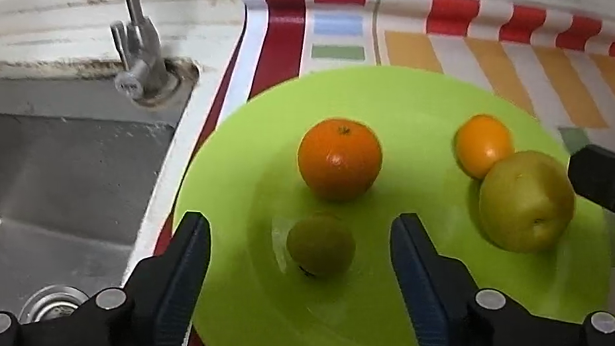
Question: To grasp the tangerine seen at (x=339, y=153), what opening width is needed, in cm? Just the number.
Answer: 4.1

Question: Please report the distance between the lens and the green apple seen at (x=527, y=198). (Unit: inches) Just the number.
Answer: 6.1

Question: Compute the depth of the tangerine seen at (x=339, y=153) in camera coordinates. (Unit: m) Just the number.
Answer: 0.189

